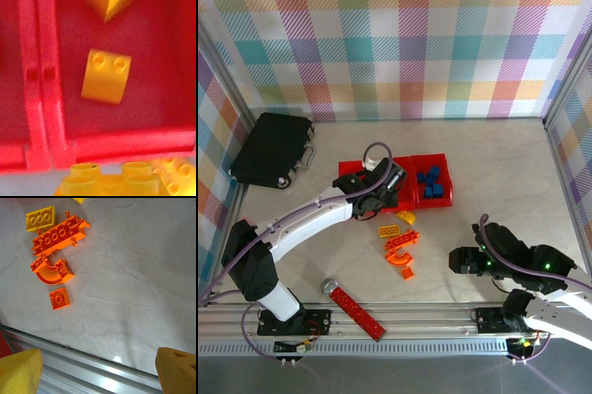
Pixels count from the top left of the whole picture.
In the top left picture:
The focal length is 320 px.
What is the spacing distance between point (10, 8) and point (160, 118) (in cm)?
15.6

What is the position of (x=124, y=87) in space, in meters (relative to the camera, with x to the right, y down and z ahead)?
(0.020, -0.008, 0.239)

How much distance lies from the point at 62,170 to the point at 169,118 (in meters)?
0.098

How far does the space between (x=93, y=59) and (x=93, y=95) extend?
0.029 m

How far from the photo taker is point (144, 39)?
27.3cm

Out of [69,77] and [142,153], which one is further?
[69,77]

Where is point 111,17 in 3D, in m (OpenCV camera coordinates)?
(0.012, -0.069, 0.274)

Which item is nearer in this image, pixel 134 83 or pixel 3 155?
pixel 3 155

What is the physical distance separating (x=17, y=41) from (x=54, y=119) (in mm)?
104

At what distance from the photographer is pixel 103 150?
0.216 metres

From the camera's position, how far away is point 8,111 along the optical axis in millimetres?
252

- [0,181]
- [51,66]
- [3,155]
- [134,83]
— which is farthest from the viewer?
[134,83]

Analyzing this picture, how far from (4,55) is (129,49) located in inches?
4.08

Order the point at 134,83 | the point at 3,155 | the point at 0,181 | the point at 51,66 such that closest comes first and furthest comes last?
1. the point at 51,66
2. the point at 3,155
3. the point at 0,181
4. the point at 134,83

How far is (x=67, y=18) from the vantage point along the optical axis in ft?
0.888

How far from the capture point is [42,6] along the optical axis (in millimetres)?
189

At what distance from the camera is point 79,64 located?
264mm

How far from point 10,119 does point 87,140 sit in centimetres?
7.5

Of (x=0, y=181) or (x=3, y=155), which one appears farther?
(x=0, y=181)

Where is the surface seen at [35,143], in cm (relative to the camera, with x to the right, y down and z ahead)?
(-3.9, 2.8, 19.8)

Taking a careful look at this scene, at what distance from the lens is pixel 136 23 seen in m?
0.275

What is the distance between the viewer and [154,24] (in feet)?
0.906

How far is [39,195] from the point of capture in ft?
0.801
